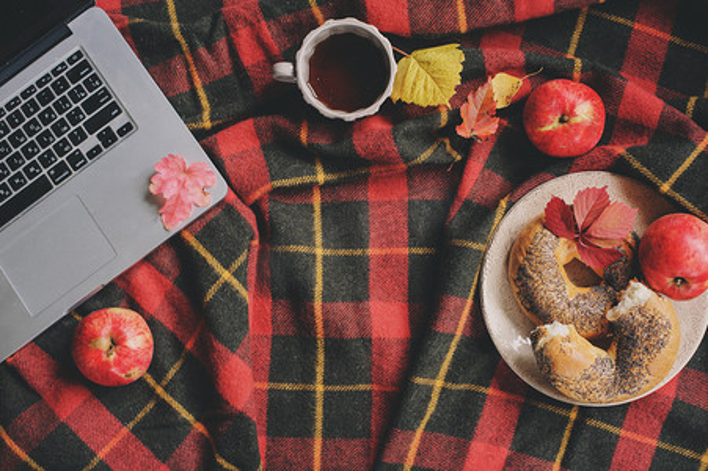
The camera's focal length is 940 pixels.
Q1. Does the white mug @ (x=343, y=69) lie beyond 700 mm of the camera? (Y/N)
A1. Y

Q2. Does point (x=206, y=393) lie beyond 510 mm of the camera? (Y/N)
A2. Y

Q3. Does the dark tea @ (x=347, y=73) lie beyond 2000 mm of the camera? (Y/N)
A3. N

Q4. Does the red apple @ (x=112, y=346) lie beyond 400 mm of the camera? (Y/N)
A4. Y

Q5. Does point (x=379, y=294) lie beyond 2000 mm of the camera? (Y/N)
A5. N

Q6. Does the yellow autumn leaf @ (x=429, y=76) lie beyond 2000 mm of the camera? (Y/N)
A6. N

